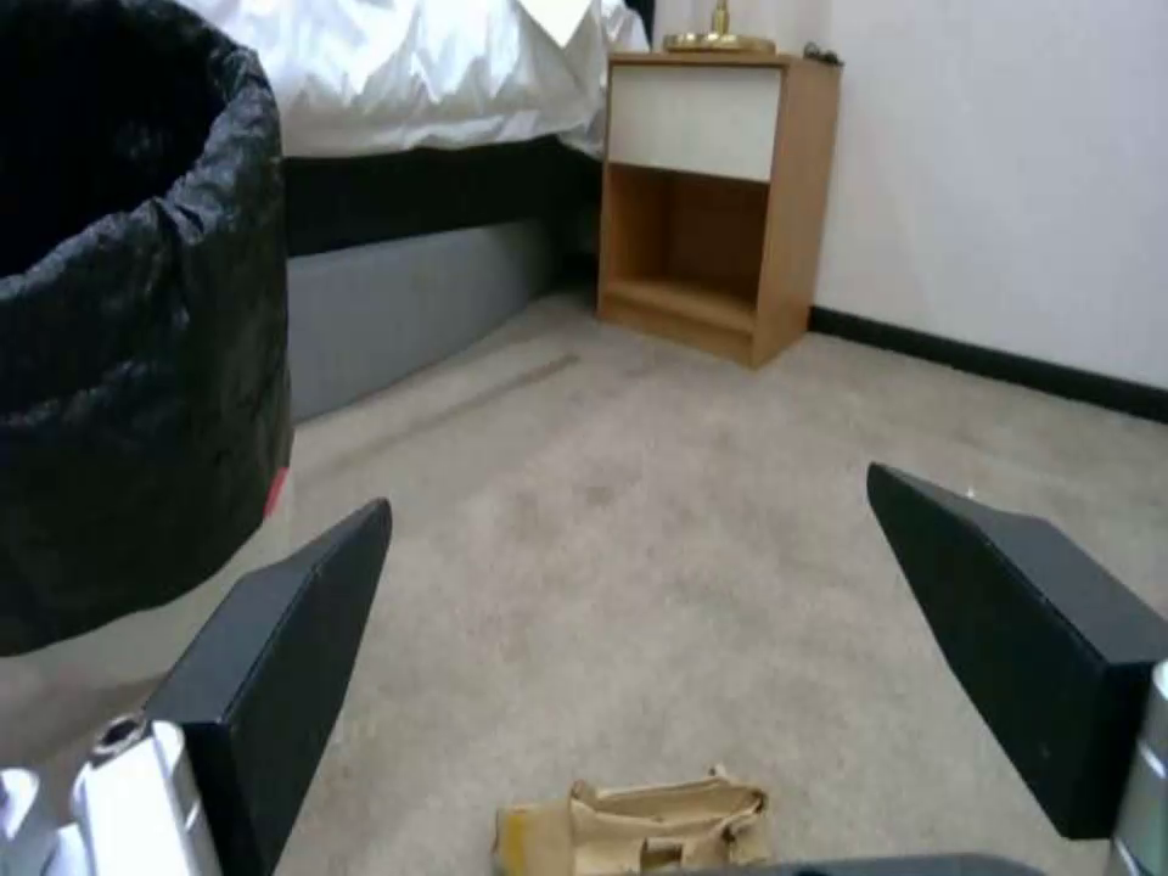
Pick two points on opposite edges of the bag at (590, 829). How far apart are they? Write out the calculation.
True span ~ 17.4 cm
Edge pixels: (496, 838), (763, 813)
Apparent span = sqrt((763 - 496)**2 + (838 - 813)**2) = 268 px
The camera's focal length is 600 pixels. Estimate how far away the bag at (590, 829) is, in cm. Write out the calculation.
Distance = focal length * true span / apparent span = 600 * 17.4 / 268 = 39.0 cm
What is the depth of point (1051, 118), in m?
1.088
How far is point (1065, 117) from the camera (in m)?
1.075
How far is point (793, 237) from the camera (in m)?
1.241
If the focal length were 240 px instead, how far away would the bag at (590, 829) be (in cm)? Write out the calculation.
Distance = focal length * true span / apparent span = 240 * 17.4 / 268 = 15.6 cm
